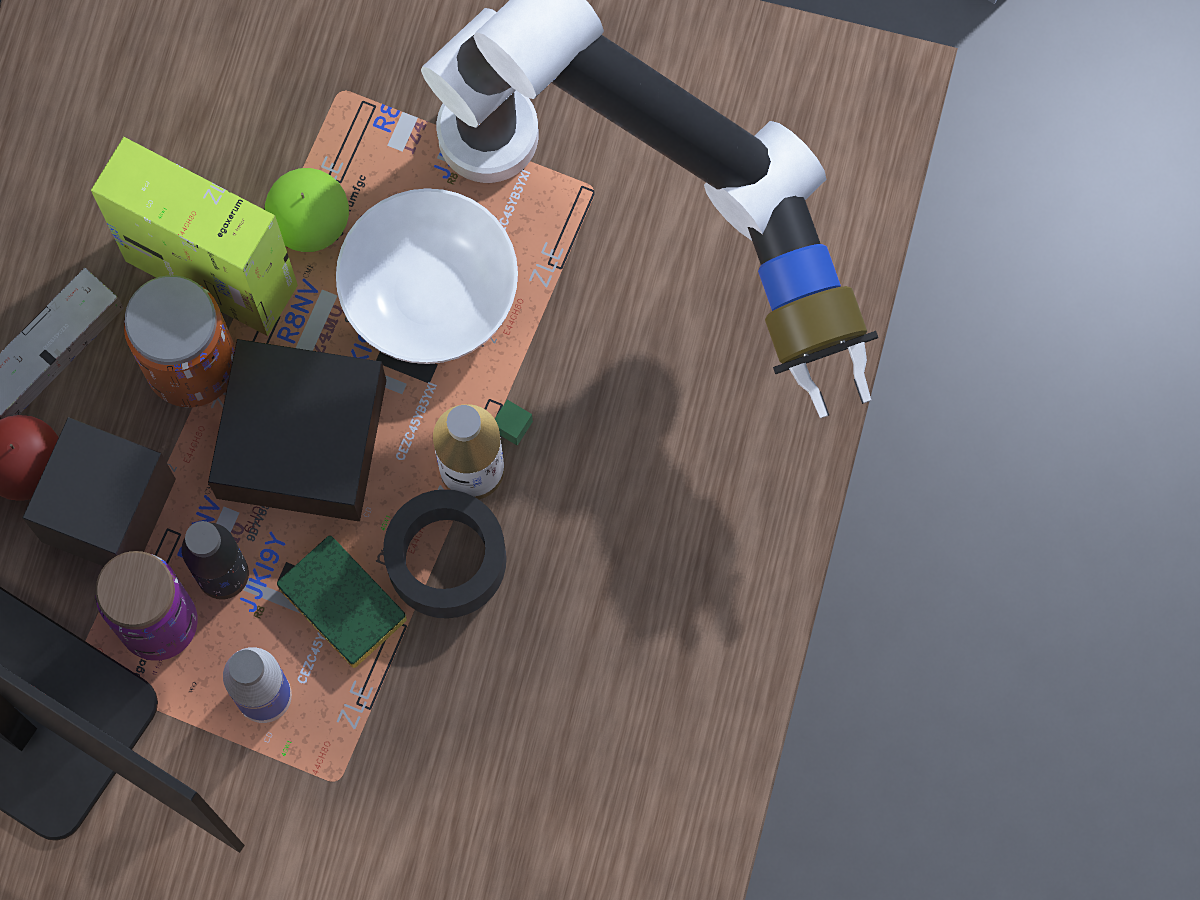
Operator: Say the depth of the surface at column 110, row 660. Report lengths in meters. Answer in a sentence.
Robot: The picture puts the surface at column 110, row 660 at a depth of 2.87 m.
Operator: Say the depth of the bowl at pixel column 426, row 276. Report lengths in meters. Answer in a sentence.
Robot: The picture puts the bowl at pixel column 426, row 276 at a depth of 2.97 m.
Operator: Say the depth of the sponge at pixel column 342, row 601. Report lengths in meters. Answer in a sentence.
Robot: The picture puts the sponge at pixel column 342, row 601 at a depth of 2.87 m.
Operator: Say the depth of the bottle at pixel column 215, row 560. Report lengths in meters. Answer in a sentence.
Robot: The picture puts the bottle at pixel column 215, row 560 at a depth of 2.78 m.
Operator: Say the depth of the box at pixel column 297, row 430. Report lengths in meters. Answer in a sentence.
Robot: The picture puts the box at pixel column 297, row 430 at a depth of 2.87 m.
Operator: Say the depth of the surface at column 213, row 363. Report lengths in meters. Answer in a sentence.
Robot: The picture puts the surface at column 213, row 363 at a depth of 2.85 m.
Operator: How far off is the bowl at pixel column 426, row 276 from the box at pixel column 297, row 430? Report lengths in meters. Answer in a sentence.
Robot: As the crow flies, the box at pixel column 297, row 430 to the bowl at pixel column 426, row 276 is 0.21 m.
